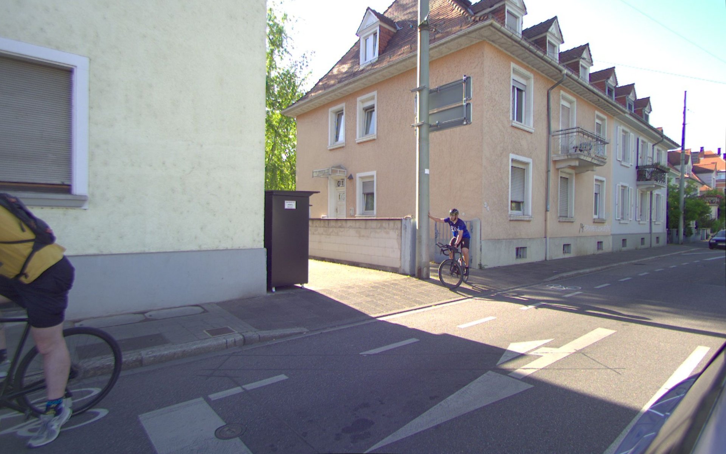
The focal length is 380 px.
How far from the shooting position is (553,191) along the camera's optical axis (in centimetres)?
1544

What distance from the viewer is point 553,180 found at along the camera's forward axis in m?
15.4

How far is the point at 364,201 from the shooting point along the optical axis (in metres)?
17.0

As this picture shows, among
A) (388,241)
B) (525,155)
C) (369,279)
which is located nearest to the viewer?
(369,279)

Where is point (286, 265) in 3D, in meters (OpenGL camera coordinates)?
(-1.44, -0.82, -7.51)

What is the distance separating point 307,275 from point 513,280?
5454 mm

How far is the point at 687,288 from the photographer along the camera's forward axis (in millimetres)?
9159

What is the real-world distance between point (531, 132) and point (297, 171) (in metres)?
12.1

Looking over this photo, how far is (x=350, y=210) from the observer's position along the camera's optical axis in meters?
17.3

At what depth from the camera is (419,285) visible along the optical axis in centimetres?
869

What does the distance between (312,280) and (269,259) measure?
1.59 metres

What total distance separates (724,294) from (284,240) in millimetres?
9823

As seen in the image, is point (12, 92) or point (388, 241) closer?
point (12, 92)

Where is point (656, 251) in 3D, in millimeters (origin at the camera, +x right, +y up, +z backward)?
(16349, -1488, -20572)

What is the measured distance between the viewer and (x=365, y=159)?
54.2ft

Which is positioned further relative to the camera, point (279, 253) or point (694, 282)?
point (694, 282)

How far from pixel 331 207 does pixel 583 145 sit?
11.1 meters

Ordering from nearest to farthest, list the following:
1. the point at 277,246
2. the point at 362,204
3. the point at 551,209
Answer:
the point at 277,246
the point at 551,209
the point at 362,204

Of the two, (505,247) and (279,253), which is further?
(505,247)

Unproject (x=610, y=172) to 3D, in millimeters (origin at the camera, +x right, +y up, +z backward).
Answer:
(13325, 2567, -19835)

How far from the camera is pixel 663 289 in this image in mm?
8957

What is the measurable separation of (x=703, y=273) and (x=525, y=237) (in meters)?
5.30

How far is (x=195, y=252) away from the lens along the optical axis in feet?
20.9
